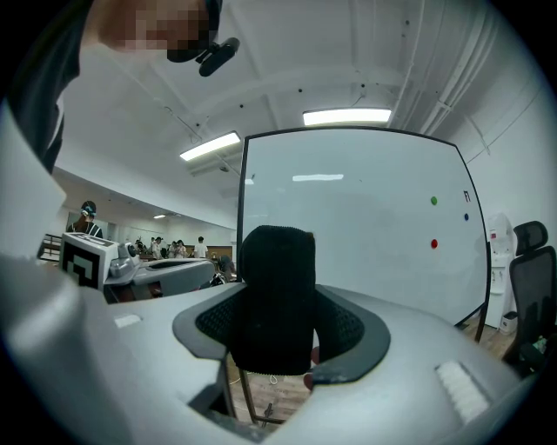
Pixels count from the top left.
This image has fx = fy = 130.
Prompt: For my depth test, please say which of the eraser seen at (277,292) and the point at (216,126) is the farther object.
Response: the point at (216,126)

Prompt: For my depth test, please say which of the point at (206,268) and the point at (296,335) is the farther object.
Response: the point at (206,268)

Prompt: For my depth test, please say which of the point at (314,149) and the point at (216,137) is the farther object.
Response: the point at (216,137)

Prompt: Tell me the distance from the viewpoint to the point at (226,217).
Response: around 5.287 m

